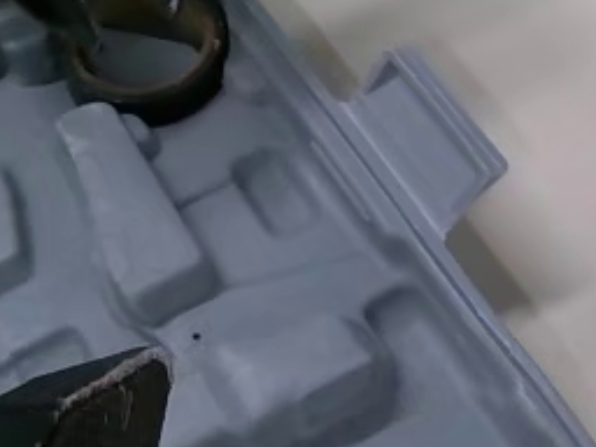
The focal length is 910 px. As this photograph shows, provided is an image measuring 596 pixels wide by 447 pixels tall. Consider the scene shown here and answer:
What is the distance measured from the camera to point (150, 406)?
99 millimetres

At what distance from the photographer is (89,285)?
0.205 meters

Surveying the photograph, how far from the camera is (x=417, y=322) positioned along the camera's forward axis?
189 millimetres

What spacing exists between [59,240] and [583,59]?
0.453ft

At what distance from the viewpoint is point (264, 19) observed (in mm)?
229

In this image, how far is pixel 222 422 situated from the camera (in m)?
0.179

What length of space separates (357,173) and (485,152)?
0.029 metres

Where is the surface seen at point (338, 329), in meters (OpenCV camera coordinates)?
(0.009, 0.022, 0.187)

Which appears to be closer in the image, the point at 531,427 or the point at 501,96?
the point at 531,427

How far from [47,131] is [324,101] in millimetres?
68

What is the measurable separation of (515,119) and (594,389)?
74mm

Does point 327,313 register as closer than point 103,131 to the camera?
Yes

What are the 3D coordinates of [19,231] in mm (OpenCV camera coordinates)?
(-62, 2, 215)

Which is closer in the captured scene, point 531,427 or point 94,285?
point 531,427

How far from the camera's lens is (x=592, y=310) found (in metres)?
0.198

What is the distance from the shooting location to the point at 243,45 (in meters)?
0.233

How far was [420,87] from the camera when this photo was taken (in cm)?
20.0

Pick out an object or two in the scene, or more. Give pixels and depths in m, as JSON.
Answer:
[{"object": "tape roll", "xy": [150, 94], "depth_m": 0.223}]
